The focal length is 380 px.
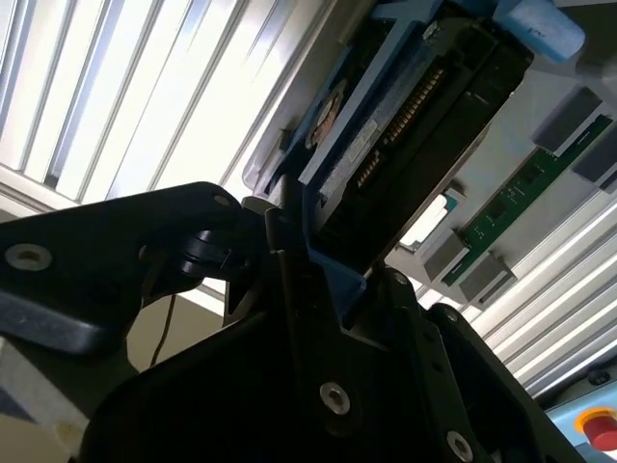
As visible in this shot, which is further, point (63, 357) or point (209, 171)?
point (209, 171)

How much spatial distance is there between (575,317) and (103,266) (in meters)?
0.368

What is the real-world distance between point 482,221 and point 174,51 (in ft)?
0.730

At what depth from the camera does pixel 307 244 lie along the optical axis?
109mm

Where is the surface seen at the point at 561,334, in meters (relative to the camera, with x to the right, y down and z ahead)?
(0.221, 0.090, 0.329)

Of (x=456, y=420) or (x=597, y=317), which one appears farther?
(x=597, y=317)

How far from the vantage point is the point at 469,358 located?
10.1 cm

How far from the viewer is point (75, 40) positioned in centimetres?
21.9

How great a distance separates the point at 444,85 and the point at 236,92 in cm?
16.1

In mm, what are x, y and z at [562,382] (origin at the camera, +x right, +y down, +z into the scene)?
(242, 144, 359)

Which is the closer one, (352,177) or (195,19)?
(352,177)

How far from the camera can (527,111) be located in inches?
9.00

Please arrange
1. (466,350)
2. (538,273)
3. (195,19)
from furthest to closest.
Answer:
(538,273), (195,19), (466,350)

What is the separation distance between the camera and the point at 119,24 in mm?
215

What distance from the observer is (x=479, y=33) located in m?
0.096

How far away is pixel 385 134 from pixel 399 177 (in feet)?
0.041

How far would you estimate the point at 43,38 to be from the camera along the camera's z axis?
21.9 cm

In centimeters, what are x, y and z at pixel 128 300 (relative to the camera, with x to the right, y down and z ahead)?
(-3.3, 1.3, 7.0)

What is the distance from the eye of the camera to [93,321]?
6.3 cm

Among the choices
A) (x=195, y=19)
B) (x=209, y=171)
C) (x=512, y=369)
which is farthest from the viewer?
(x=512, y=369)

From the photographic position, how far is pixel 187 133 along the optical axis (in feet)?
0.804

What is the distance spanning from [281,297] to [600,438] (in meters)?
0.381

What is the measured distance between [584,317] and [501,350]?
72 mm
